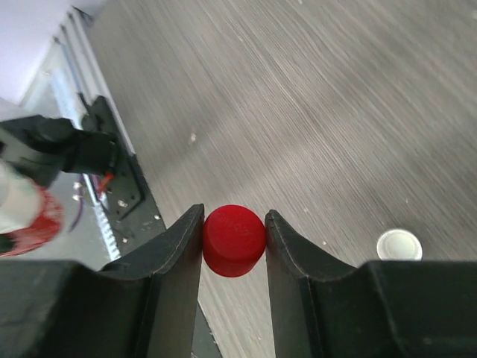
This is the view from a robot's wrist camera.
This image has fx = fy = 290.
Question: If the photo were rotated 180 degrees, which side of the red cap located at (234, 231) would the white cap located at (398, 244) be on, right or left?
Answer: left

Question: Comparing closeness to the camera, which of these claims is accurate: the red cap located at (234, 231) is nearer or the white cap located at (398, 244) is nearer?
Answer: the red cap is nearer

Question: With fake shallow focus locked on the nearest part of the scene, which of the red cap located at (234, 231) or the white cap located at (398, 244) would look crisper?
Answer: the red cap

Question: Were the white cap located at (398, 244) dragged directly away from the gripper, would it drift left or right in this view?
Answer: right

